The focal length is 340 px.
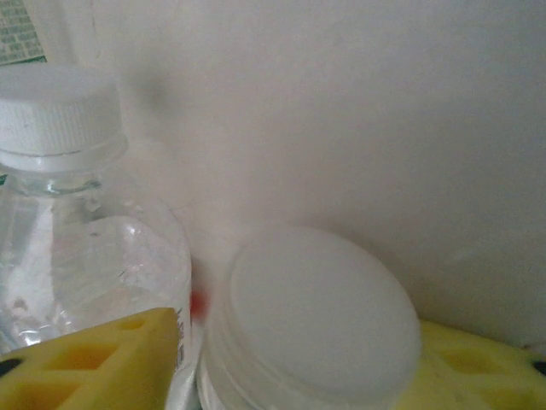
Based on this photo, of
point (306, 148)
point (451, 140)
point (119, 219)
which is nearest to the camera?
point (451, 140)

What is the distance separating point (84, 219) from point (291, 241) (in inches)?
2.47

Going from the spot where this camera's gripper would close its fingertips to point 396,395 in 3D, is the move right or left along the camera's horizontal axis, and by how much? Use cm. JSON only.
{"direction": "right", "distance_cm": 2.2}

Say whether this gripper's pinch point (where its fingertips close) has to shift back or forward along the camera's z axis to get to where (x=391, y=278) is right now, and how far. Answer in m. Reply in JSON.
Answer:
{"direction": "back", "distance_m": 0.017}

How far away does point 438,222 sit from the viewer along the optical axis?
0.068 metres

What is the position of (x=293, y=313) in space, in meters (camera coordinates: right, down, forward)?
(0.005, 0.022, 0.068)

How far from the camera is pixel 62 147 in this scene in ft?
0.259

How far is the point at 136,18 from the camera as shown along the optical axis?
0.322ft

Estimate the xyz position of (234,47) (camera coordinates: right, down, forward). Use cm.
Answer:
(-0.9, -3.8, 8.1)

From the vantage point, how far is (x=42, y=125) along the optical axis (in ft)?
0.245

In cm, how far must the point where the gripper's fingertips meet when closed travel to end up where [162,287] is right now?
4.3

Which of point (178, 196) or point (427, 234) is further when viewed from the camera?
point (178, 196)

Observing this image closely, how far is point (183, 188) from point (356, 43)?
0.255 ft

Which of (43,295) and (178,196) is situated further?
(178,196)

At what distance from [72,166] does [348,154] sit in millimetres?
68

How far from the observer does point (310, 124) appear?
3.04 inches

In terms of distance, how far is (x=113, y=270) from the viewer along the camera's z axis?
10.5 centimetres

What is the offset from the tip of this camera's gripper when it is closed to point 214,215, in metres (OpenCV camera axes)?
(-0.021, -0.030, 0.022)

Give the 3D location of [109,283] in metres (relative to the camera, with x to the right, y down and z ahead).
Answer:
(-0.051, 0.024, 0.104)

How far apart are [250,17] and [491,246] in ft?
0.230

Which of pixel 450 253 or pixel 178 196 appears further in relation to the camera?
pixel 178 196

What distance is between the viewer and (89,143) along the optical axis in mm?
82

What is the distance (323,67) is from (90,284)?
9.0 cm

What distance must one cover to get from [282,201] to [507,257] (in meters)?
0.052

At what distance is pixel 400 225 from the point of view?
0.074 metres

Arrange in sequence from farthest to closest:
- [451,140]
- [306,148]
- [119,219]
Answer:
[119,219] > [306,148] > [451,140]

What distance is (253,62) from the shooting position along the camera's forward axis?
8.0 centimetres
